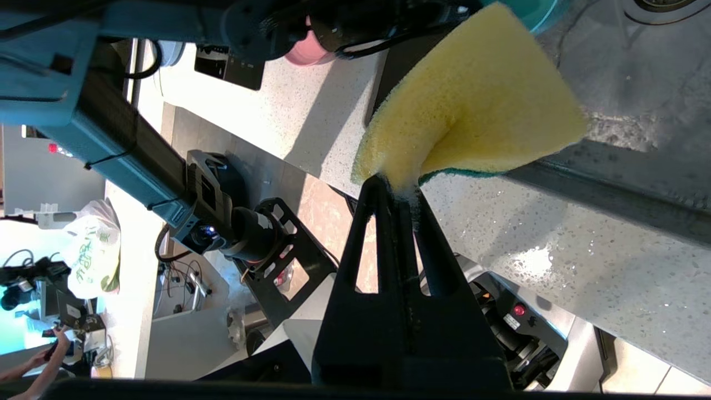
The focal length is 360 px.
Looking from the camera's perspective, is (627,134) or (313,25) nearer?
(313,25)

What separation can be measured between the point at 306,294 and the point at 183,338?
1622mm

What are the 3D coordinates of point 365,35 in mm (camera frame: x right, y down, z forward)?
(8, -148, 319)

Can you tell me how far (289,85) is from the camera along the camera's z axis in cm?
63.0

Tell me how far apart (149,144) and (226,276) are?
2.371 metres

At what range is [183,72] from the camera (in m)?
0.949

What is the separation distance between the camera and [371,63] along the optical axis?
1.655ft

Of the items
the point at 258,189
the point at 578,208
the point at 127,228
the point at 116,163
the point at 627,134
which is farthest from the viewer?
the point at 258,189

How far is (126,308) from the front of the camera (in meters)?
1.370

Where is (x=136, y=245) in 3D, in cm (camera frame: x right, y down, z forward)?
(-79.6, 16.3, 128.9)

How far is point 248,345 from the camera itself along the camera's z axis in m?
1.816

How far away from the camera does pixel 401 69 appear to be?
50.3 centimetres

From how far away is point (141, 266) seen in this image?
125.0cm

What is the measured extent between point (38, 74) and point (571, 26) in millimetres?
613

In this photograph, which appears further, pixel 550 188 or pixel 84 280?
pixel 84 280

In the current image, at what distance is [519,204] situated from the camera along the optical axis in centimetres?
36.4

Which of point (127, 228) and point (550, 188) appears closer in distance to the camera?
point (550, 188)

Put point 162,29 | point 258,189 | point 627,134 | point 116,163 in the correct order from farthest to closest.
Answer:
point 258,189
point 627,134
point 116,163
point 162,29

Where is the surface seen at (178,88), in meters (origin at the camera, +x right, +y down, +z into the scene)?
(-0.485, -0.306, 0.969)

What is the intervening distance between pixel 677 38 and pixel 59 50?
2.101 ft

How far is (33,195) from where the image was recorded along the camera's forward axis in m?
1.458

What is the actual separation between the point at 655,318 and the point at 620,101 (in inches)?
12.07

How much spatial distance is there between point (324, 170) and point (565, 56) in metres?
0.388
